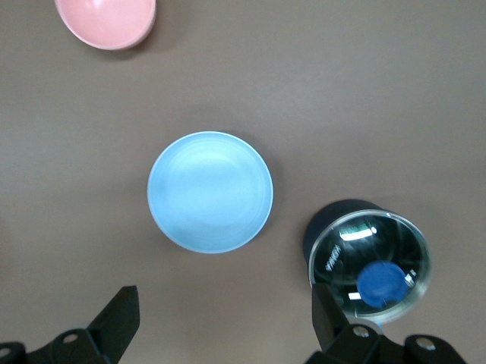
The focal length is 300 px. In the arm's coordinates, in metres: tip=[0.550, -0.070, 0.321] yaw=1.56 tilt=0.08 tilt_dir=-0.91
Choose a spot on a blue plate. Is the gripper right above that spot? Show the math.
Blue plate: at (209, 189)
Where the gripper would land: (248, 186)
Gap right in the image ~ -0.064 m
Gap up in the image ~ -0.004 m
Image right, in the arm's axes = (cos(yaw), sin(yaw)) = (cos(1.56), sin(1.56)) = (0.011, 1.000)
Image up, in the arm's axes = (-sin(yaw), cos(yaw)) = (-1.000, 0.011)
Move = gap right * image right + gap up * image up = -0.064 * (0.011, 1.000) + (-0.004) * (-1.000, 0.011) = (0.003, -0.064) m
Goal = tip + move = (0.550, -0.070) + (0.003, -0.064) = (0.553, -0.134) m
Length of the move = sqrt(0.003**2 + (-0.064)**2) = 0.064 m
Lined up (within 0.02 m)? 0.064 >= 0.02, so no
